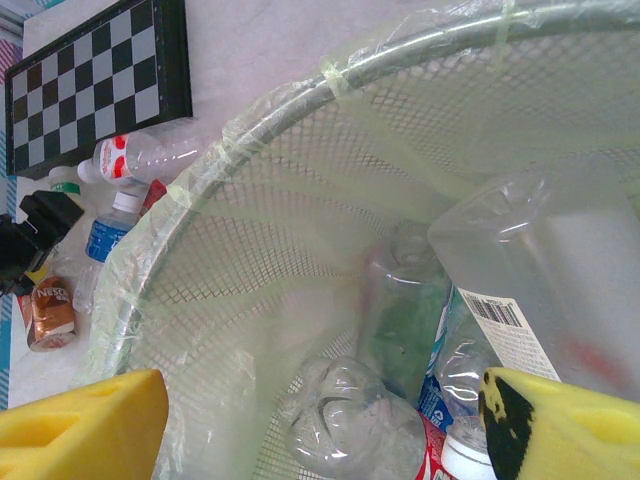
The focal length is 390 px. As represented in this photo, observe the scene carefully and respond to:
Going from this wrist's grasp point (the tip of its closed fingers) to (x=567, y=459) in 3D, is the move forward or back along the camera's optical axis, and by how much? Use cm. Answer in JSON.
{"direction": "back", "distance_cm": 3.1}

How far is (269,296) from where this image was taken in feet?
0.622

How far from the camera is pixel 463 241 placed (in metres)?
0.153

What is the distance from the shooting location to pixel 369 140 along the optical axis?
0.425 ft

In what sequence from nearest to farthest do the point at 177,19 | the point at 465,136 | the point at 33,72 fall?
the point at 465,136 < the point at 177,19 < the point at 33,72

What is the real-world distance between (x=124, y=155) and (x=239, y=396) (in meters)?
0.393

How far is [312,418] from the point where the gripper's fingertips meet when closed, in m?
0.129

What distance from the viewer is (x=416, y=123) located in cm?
12.3

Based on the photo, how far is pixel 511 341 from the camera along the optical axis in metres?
0.155

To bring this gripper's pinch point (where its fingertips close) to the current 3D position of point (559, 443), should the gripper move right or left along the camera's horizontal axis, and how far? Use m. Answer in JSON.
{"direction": "right", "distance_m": 0.038}

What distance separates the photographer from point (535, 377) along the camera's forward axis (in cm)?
8.3

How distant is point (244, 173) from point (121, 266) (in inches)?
2.10

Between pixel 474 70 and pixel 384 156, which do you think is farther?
pixel 384 156

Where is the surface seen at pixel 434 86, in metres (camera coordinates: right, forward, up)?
(0.032, 0.105, 0.042)

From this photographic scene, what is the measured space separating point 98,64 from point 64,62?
3.14 inches

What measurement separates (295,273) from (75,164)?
0.549m

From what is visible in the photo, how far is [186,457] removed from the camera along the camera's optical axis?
156mm

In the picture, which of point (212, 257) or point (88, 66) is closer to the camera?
point (212, 257)

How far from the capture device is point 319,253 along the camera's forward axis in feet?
0.663

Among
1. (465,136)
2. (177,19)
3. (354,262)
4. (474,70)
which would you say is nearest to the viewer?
(474,70)

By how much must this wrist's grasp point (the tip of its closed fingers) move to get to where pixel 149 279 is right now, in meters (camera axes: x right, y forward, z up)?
(-0.058, 0.040, 0.022)

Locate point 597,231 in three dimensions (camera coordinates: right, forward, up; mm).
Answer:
(97, 134, 3)

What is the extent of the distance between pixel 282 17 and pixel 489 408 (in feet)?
1.581

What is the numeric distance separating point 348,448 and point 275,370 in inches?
2.14

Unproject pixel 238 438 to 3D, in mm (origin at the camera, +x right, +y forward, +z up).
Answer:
(-35, 179, -90)

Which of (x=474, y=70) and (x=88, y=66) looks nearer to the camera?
(x=474, y=70)

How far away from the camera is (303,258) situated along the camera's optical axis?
7.64 inches
